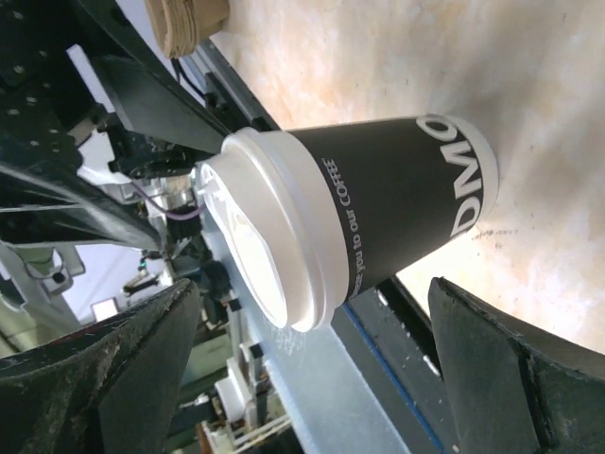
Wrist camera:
### For this image, determine the depth of point (97, 284). No need to be exact.
381cm

### Would you say point (107, 361) is behind point (11, 89), depth-wise, from the camera's view?
no

### What's the as-the-crow-flies distance from point (97, 284) to point (107, 361)? No need to be exact.
417cm

### How far from point (68, 307) is point (519, 314)? No need to be exact.
103cm

### Give me the direct distance from point (11, 89) to point (391, 100). No need to be exact.
19cm

### What's the depth to point (519, 314)? No need to be exact.
20cm

